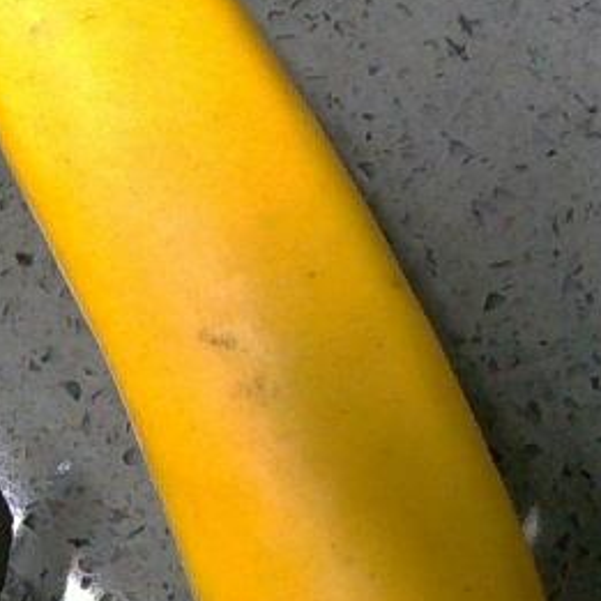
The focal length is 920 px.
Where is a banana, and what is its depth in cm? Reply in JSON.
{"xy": [346, 526], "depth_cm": 9.0}
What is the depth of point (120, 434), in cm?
12.7
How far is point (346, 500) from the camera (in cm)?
9.1
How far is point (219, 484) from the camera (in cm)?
9.4
